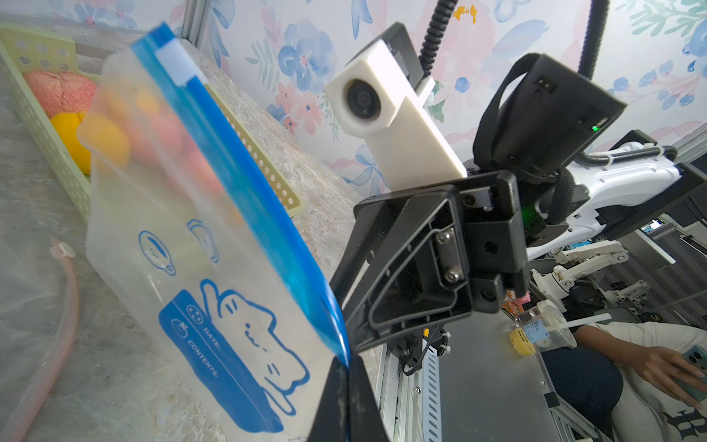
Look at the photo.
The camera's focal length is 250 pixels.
Q1. Is pixel 406,392 out past 7.1in from the camera?
1) No
2) Yes
A1. 2) Yes

Q2. How far is pixel 367,20 from me, looking through this camera?
1) 21.3in
2) 46.2in
A2. 1) 21.3in

Q3. Tell me the distance from the camera to pixel 56,157.
1) 4.8in
2) 8.8in
3) 16.3in
A3. 2) 8.8in

Q4. Determine the distance from pixel 406,392 to pixel 56,157.
1) 19.2in
2) 39.5in
3) 27.5in
4) 56.7in
A4. 1) 19.2in

Q5. camera to pixel 638,346 longer than camera to pixel 384,390?
1) No
2) Yes
A5. 2) Yes

Q6. Find the distance between pixel 190,241 and the camera.
1) 4.1in
2) 2.1in
A6. 1) 4.1in

